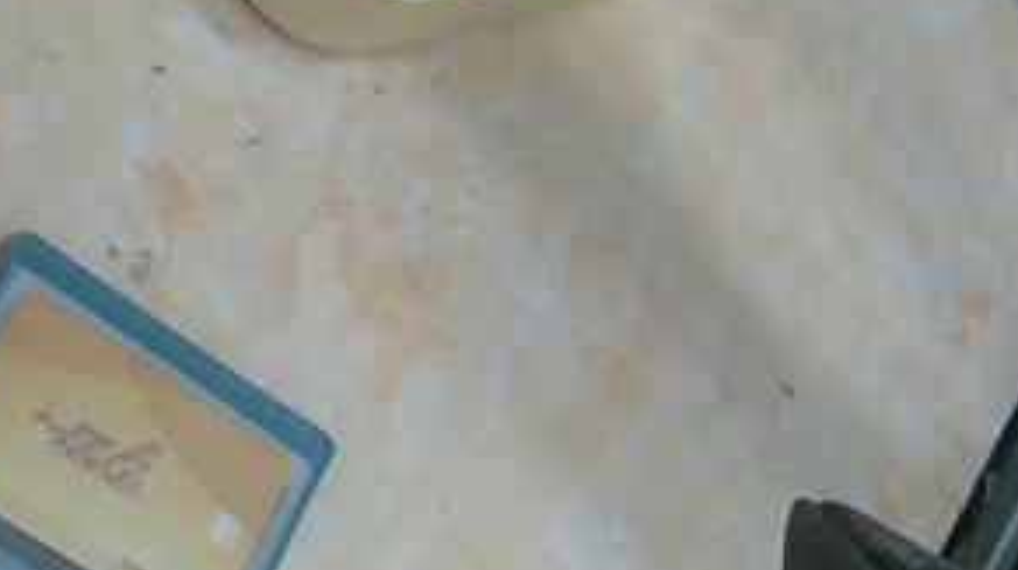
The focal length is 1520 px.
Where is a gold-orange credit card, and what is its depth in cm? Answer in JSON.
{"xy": [85, 449], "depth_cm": 37.9}
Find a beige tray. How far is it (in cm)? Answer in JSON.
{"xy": [323, 5], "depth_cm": 44.8}
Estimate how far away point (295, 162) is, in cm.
45.2
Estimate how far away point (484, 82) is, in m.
0.50
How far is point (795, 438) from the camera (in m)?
0.53
